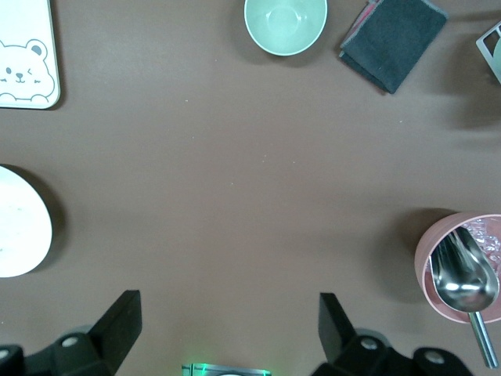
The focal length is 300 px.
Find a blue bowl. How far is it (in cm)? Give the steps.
Location: (284, 27)
Endpoints: (247, 27), (323, 27)
Apparent size = 323 - 247 = 76 px
Physical size ≈ 11.3 cm
Distance from the camera = focal length · physical size / apparent size = 300 · 11.3 / 76 = 44.6 cm
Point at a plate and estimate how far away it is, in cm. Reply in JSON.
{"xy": [25, 219], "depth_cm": 57.3}
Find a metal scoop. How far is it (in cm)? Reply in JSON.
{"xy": [465, 280], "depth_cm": 50.6}
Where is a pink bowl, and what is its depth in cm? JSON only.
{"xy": [451, 222], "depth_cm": 48.4}
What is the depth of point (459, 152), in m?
0.522
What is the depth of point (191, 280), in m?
0.601
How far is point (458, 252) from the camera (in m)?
0.512
